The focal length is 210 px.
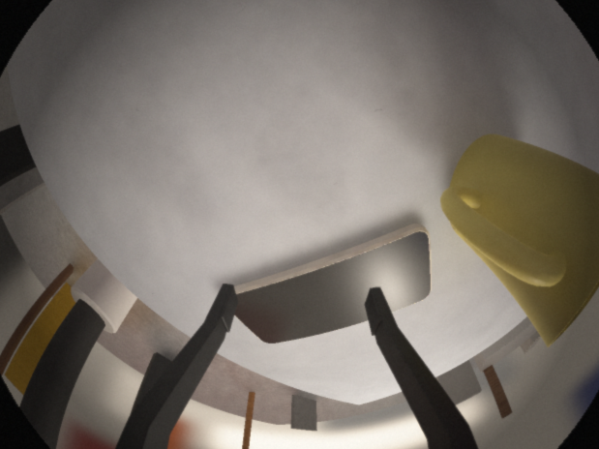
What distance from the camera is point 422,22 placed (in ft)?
0.195

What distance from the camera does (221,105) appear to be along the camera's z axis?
0.287ft

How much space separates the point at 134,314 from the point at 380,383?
6.117ft

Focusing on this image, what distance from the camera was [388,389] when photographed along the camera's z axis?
0.944ft

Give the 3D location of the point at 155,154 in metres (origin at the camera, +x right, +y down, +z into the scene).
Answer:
(-0.084, -0.041, 0.098)

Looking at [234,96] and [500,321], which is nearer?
[234,96]

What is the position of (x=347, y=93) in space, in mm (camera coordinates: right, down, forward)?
(23, -62, 84)

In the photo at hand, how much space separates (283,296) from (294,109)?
0.114 metres

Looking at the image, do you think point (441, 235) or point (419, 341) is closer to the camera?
point (441, 235)

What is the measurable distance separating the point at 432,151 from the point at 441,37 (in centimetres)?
7.0

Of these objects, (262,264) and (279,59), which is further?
(262,264)

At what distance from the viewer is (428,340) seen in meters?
0.192

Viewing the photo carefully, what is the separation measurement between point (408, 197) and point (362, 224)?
32mm

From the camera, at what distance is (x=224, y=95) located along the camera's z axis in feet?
0.279

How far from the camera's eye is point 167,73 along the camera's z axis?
0.076 m

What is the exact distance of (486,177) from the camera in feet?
0.243

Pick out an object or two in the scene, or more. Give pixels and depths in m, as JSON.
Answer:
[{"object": "phone", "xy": [338, 287], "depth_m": 0.132}, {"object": "mug", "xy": [521, 216], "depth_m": 0.052}]

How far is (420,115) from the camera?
0.284 feet
